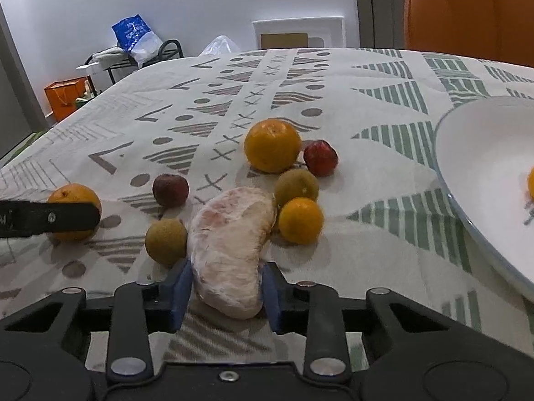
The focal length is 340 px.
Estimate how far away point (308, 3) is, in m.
1.473
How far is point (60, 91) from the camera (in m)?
2.250
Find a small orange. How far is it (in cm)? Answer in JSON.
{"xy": [273, 141], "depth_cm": 23.0}
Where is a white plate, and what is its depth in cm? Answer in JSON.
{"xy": [488, 143], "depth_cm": 19.2}
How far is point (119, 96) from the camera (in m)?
0.466
